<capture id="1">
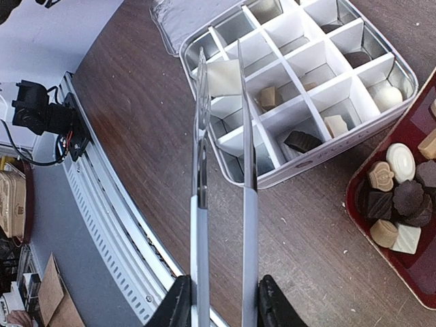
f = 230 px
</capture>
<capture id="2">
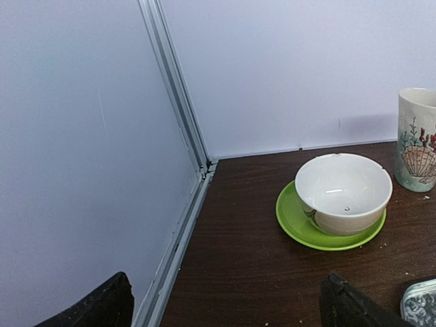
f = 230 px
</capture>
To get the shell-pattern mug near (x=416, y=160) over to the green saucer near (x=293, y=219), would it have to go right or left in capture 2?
left
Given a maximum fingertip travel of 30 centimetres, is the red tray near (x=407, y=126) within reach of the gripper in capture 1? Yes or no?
yes
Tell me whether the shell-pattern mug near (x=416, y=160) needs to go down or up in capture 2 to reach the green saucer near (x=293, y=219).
down
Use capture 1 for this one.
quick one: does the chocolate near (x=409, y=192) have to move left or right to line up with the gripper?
left
